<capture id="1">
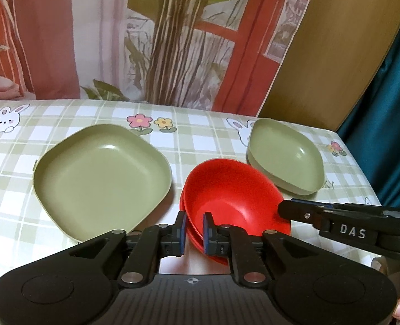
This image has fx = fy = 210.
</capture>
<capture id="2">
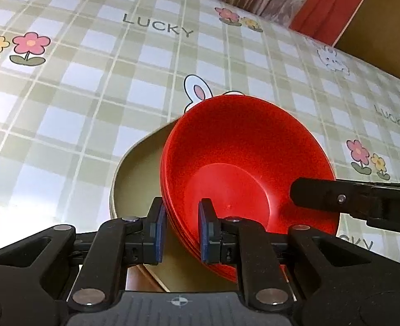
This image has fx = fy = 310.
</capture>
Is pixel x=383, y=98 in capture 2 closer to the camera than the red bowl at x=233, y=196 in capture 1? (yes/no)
no
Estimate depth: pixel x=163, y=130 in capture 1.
0.310 metres
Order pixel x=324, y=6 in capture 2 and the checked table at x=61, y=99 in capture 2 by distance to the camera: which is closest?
the checked table at x=61, y=99 in capture 2
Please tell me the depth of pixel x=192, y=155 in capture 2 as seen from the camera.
0.189 metres
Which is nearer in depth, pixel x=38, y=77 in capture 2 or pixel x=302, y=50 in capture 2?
pixel x=38, y=77 in capture 2
